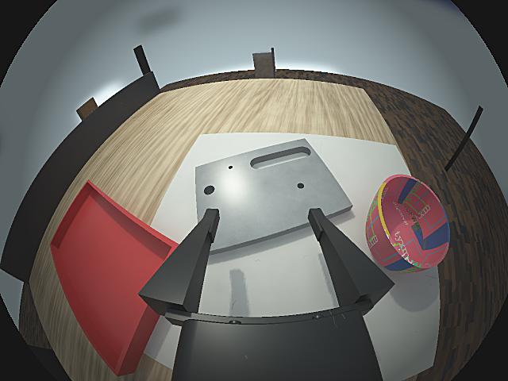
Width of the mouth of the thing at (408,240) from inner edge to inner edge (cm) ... 10
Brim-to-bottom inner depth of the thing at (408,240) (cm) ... 4
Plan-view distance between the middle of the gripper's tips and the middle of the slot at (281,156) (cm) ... 10
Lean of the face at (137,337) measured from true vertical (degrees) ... 1
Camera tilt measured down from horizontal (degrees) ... 52
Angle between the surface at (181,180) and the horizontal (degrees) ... 0
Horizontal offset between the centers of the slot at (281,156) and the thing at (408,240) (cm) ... 17
